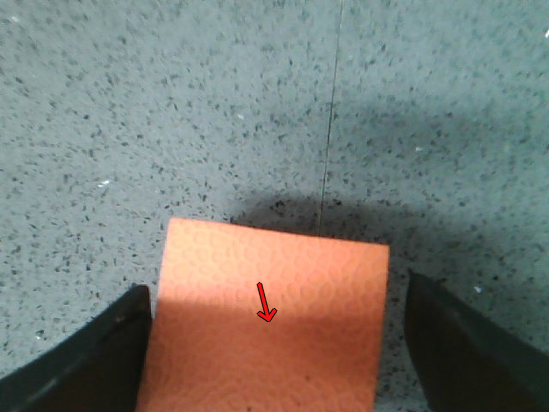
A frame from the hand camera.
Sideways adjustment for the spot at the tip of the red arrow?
left: 0.004 m
